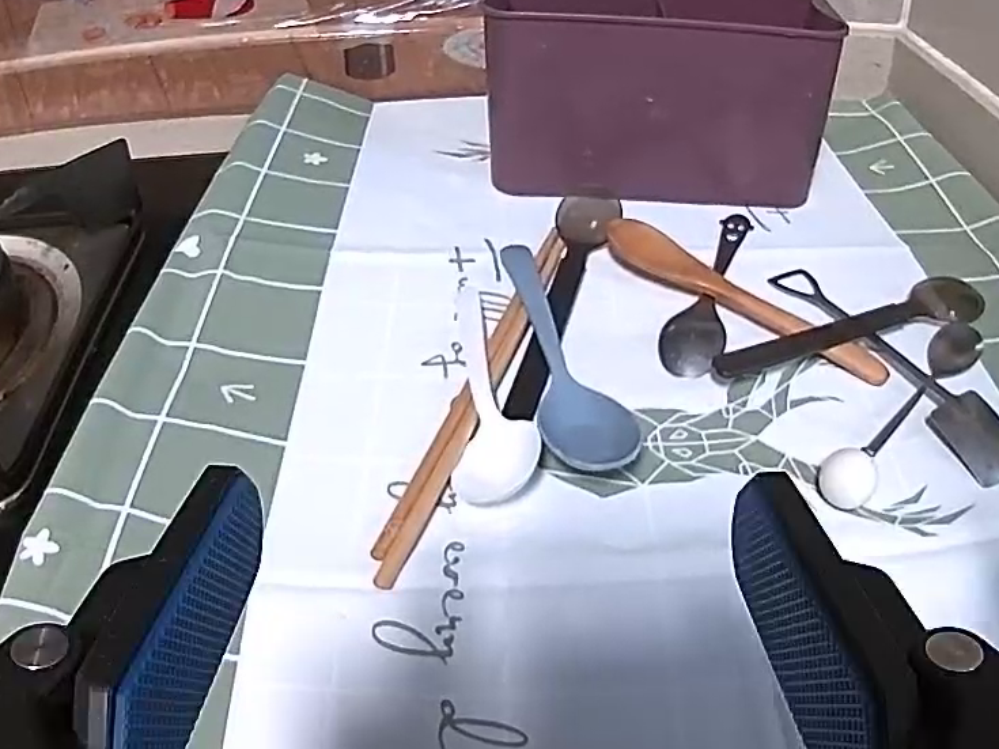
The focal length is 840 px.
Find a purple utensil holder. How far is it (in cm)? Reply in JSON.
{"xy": [629, 83], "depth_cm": 41.1}
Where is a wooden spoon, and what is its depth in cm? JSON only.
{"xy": [653, 254], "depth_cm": 38.2}
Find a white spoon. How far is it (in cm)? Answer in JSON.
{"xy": [502, 457], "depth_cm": 29.5}
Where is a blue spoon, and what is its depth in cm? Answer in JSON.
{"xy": [593, 432], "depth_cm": 30.1}
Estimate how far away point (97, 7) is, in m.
0.52
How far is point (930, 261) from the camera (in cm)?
39.5
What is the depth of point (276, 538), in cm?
26.3
